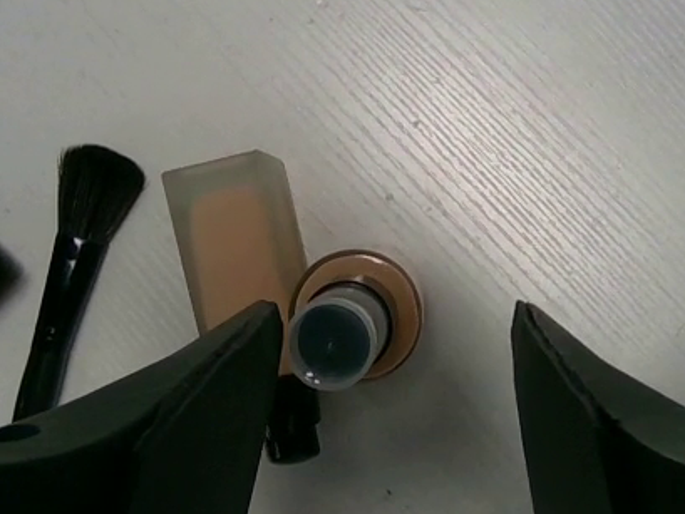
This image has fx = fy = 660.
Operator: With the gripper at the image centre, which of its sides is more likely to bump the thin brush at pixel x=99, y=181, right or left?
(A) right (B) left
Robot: B
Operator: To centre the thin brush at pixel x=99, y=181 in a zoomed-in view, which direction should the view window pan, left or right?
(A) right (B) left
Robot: B
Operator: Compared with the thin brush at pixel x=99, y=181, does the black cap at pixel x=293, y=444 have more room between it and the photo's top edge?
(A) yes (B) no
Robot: A
